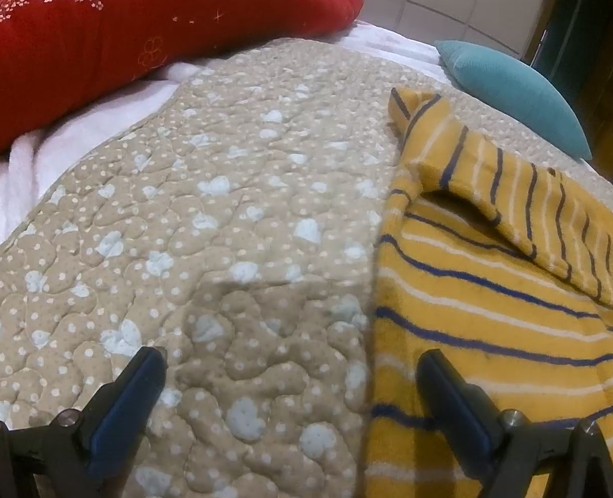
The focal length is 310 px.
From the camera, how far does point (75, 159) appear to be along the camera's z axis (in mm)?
161

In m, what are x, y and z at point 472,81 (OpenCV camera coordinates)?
(0.361, -0.364, 0.538)

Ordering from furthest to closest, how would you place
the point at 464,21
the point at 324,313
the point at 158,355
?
the point at 464,21 > the point at 324,313 > the point at 158,355

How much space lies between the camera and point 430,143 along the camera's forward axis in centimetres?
20.2

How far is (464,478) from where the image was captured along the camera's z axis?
78 mm

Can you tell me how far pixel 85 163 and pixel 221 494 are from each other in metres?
0.19

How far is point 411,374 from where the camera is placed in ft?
0.35

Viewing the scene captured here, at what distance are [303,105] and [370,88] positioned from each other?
139mm

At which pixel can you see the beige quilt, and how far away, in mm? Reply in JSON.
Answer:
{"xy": [194, 226], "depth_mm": 143}

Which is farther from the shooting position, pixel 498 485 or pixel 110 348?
pixel 110 348

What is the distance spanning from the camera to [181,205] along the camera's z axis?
0.488ft

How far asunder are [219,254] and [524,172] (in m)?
0.27

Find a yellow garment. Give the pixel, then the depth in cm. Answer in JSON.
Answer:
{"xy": [499, 307], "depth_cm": 14.4}

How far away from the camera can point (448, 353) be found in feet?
0.39

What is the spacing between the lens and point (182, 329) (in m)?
0.11

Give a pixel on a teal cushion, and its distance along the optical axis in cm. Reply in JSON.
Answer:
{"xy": [514, 88], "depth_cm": 51.2}

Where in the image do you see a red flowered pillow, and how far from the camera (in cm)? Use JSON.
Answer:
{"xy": [66, 37], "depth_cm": 14.3}

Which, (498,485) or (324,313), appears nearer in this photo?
(498,485)

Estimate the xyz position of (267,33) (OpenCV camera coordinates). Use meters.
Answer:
(-0.053, -0.317, 0.380)

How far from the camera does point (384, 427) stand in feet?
0.29

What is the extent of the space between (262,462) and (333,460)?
0.02 m
